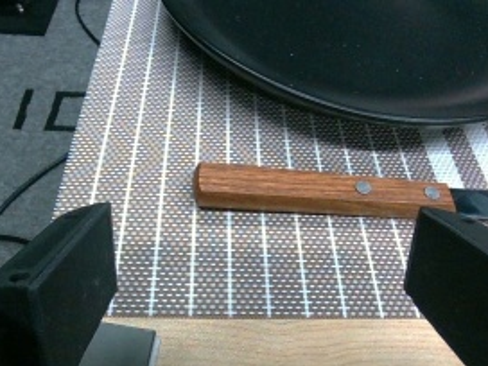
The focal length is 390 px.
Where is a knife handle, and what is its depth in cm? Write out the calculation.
Position in the image: (243, 187)
Endpoints: (193, 184), (453, 201)
Size in pixels = sqrt((453 - 193)**2 + (201 - 184)**2) = 261 px
True size ~ 9.8 cm
Distance = focal length * true size / size in pixels = 390 * 9.8 / 261 = 14.6 cm
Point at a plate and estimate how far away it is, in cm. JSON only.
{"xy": [393, 61], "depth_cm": 19.5}
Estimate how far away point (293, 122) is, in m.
0.18
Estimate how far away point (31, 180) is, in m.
0.88
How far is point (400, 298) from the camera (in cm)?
13.4
